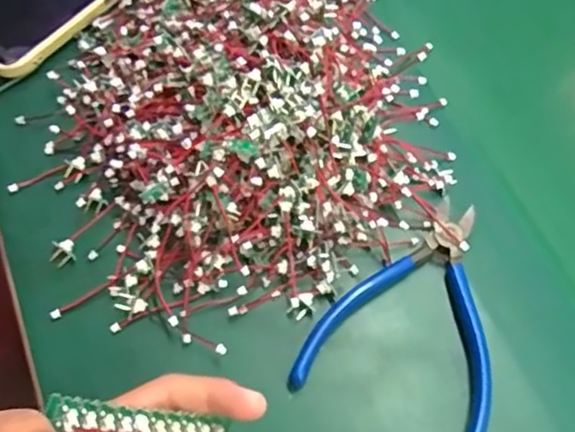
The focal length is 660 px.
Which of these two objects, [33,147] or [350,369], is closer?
[350,369]

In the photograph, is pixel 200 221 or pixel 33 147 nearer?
pixel 200 221

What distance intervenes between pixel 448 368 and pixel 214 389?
0.149 metres

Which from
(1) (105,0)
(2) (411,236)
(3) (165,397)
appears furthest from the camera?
(1) (105,0)

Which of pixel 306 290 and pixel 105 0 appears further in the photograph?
pixel 105 0

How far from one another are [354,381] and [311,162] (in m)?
0.123

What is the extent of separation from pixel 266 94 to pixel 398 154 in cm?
9.0

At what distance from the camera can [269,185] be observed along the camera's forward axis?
37.2 centimetres

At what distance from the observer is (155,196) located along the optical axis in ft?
1.220

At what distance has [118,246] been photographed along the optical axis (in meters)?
0.382

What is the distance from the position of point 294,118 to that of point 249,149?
0.033m

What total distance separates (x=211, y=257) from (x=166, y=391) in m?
0.106

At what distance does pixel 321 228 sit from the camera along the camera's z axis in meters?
0.372

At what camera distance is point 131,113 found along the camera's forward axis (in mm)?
391

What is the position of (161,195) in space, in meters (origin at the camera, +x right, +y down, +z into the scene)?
(-0.071, -0.012, 0.372)

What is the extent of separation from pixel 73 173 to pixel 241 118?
0.113 metres

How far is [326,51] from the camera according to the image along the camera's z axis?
0.406 metres

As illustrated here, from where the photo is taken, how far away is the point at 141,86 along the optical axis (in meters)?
0.407

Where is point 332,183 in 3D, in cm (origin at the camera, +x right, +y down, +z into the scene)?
(2.6, -1.9, 37.8)

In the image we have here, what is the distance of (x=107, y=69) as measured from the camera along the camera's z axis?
425 mm

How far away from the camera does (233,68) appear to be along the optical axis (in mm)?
388

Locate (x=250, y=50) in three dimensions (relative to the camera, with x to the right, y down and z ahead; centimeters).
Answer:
(-2.2, -9.9, 39.5)

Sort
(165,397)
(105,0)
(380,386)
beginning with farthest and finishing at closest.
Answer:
(105,0)
(380,386)
(165,397)
